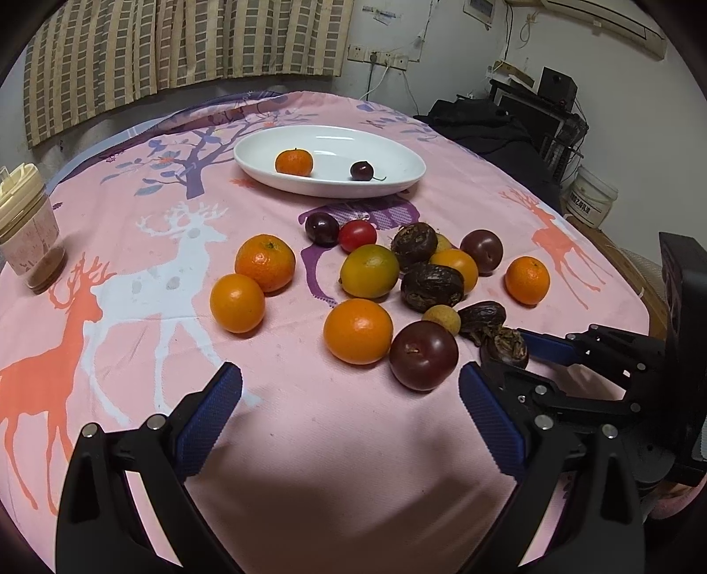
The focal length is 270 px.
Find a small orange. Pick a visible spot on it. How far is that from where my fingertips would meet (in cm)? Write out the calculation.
Where the fingertips would meet: pixel (349, 361), depth ~ 13.1 cm
Small orange: pixel (357, 327), depth ~ 13.9 cm
Forward = object depth - fingertip depth = 13.9 - 13.1 = 0.8 cm
Right of the fingertips ~ 0.4 cm
Down from the fingertips ~ -1.6 cm
Total distance = sqrt(forward**2 + right**2 + down**2) = sqrt(0.8**2 + 0.4**2 + (-1.6)**2) = 1.8 cm
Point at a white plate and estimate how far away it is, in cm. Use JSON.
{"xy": [335, 148], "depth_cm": 38.7}
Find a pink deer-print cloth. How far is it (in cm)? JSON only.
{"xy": [332, 469], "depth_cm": 11.1}
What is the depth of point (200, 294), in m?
0.17
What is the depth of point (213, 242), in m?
0.21
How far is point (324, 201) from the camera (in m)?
0.27
